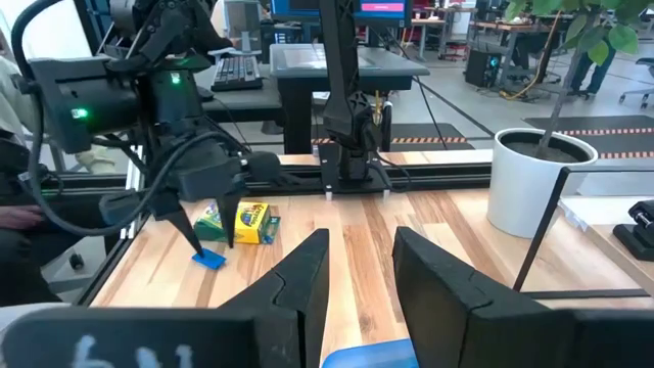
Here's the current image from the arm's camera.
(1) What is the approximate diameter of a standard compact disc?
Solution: About 12 centimetres
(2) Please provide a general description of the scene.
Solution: A robotic arm with a dark gripper reaches over a work surface on which a small box and a few other objects are placed. The jaws of another gripper appear in the foreground, and a potted plant stands to the right. Desks, screens and other equipment can be seen in the workspace behind.
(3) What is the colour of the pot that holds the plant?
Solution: White
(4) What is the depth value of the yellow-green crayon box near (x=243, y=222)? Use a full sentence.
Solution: The distance from the camera to the yellow-green crayon box near (x=243, y=222) is 49.7 centimeters.
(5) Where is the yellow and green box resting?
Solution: The yellow and green box is on the wooden tabletop.
